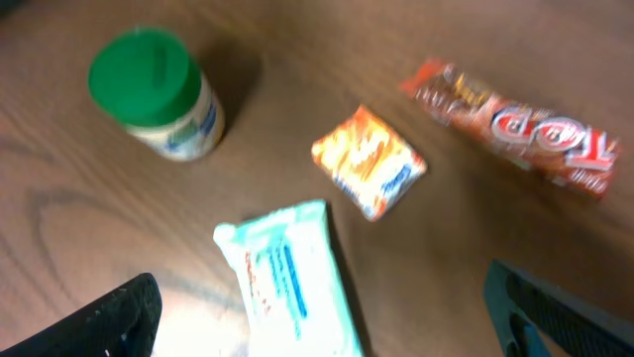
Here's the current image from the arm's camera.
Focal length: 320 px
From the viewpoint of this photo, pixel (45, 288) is 24 cm away.
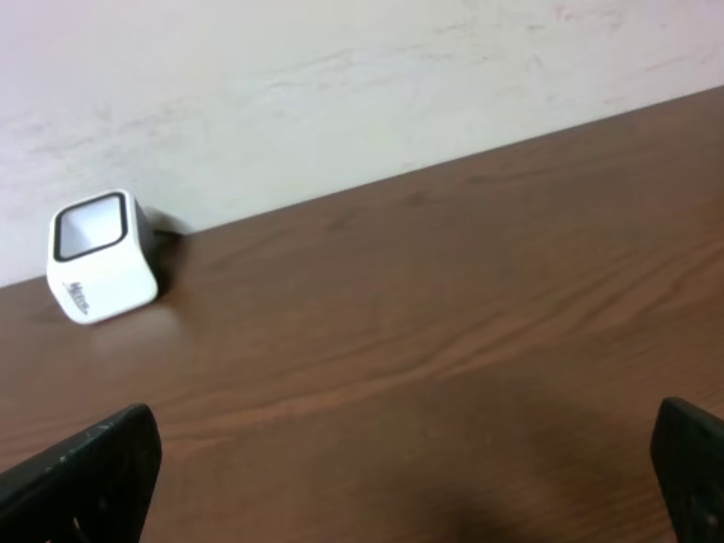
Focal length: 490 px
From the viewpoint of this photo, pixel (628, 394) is 26 cm away.
